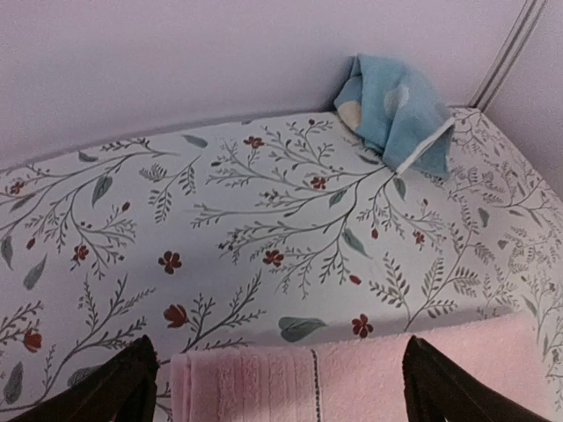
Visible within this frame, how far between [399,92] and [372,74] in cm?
3.7

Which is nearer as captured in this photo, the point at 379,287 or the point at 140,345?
the point at 140,345

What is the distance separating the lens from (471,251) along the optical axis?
0.841 ft

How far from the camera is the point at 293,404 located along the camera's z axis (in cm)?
14.2

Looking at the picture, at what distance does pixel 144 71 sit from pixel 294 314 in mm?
241

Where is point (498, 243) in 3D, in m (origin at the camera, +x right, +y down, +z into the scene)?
(0.244, 0.041, 0.272)

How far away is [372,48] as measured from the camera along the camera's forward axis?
0.325 metres

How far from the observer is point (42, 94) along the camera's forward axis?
7.80 inches

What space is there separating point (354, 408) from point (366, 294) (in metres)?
0.086

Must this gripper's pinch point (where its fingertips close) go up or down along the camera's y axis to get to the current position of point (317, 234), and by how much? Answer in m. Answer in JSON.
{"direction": "up", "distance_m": 0.030}

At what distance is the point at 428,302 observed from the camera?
214mm

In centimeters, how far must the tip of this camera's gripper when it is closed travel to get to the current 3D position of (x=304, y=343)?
9.8

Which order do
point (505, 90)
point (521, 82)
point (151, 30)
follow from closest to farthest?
point (151, 30)
point (521, 82)
point (505, 90)

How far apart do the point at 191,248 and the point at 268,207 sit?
0.072 meters

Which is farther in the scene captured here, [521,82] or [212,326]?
[521,82]

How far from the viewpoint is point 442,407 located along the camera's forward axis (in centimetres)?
6.5

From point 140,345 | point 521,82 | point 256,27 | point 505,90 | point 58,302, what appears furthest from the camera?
point 505,90

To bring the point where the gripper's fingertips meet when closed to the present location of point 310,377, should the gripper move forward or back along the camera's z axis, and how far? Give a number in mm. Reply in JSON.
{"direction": "forward", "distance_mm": 58}

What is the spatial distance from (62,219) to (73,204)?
0.016m

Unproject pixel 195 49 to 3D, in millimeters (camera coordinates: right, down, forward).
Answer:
(-77, -145, 244)

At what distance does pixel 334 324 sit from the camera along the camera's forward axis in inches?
7.59

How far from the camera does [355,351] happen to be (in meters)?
0.164

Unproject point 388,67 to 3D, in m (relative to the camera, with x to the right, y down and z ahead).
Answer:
(0.123, -0.157, 0.297)

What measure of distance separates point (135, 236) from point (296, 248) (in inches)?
4.80

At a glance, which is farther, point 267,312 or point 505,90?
point 505,90

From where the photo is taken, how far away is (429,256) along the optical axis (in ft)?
0.799

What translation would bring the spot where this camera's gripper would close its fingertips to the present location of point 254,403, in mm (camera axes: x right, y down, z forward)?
(-14, 56, 47)
